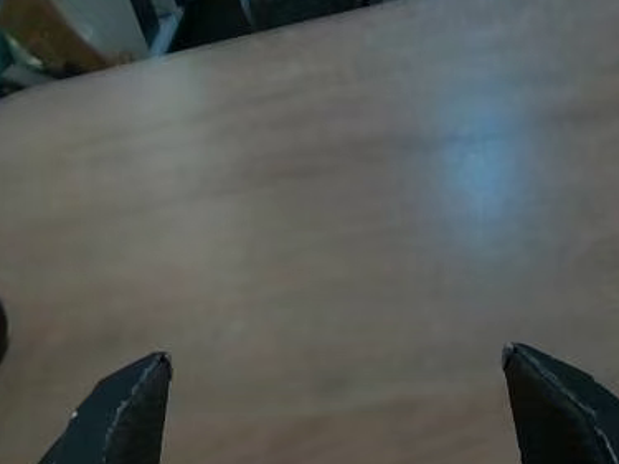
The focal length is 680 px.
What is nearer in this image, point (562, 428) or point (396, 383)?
point (562, 428)

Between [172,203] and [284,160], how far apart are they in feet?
0.210

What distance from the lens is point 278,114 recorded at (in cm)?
41.5

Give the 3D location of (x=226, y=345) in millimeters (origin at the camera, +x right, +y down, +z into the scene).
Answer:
(-32, 44, 256)

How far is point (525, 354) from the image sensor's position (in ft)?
0.337

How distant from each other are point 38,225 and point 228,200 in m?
0.116

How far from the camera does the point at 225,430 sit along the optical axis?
22.2 cm

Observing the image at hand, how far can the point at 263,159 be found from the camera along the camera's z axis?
0.373 metres

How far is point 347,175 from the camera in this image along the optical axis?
0.339m

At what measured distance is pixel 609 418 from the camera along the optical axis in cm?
8.2

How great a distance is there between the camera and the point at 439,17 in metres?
0.475

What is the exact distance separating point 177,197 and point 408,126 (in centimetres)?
12.9

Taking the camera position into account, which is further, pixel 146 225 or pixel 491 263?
pixel 146 225

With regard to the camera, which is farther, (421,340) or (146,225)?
(146,225)

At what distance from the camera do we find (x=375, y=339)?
0.241 m

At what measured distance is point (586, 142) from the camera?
12.24 inches

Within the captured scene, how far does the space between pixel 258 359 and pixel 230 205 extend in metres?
0.115

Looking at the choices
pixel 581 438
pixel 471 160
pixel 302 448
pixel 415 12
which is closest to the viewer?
pixel 581 438

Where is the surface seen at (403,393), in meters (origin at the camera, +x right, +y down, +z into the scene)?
(0.031, 0.053, 0.218)

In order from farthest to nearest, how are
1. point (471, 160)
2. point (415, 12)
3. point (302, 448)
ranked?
point (415, 12) → point (471, 160) → point (302, 448)

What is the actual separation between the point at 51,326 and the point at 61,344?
1.6 centimetres

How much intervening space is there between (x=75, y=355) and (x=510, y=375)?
212 mm

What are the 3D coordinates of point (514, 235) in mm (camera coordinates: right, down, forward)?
(81, 2, 271)
